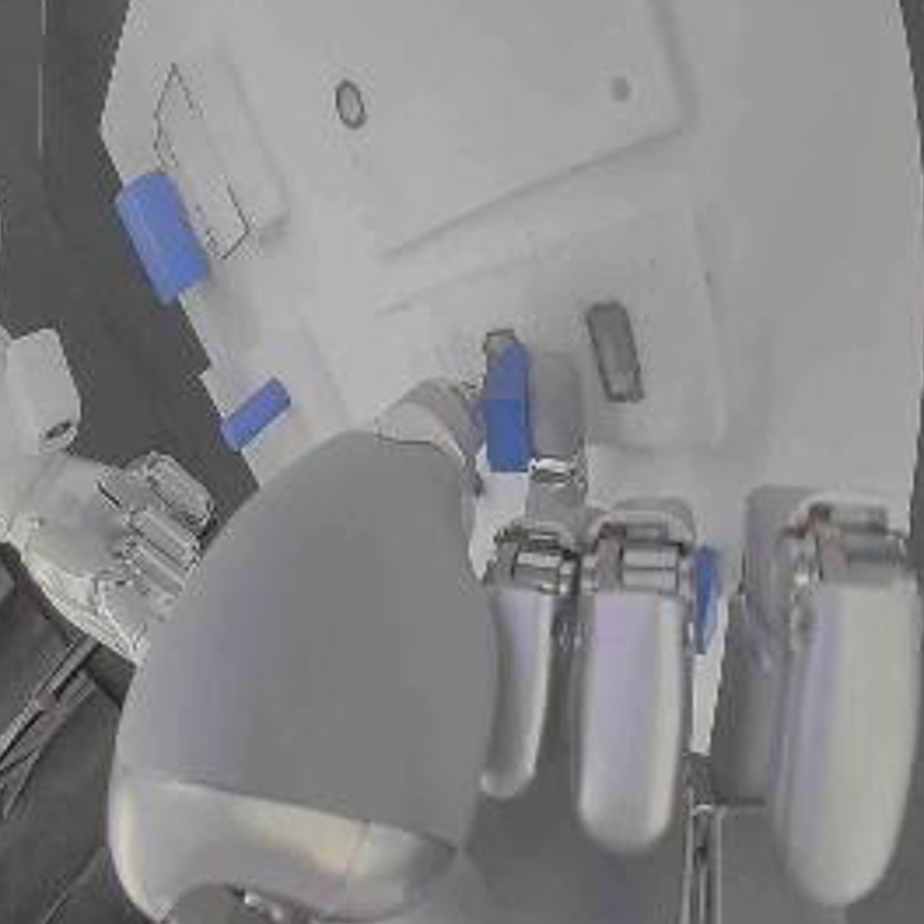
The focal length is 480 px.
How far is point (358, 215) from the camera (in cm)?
16.4
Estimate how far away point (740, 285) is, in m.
0.10
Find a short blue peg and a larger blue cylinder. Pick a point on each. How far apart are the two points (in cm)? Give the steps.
Short blue peg: at (260, 414), depth: about 24.7 cm
Larger blue cylinder: at (166, 243), depth: about 24.2 cm
Gap in the image plane: about 10.2 cm
Depth gap = 24.7 - 24.2 = 0.5 cm
Total distance = sqrt(gap in the image plane^2 + depth gap^2) = sqrt(10.2^2 + 0.5^2) = 10.2 cm
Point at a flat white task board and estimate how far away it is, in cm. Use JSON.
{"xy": [540, 50], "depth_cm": 9.7}
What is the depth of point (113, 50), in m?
0.23
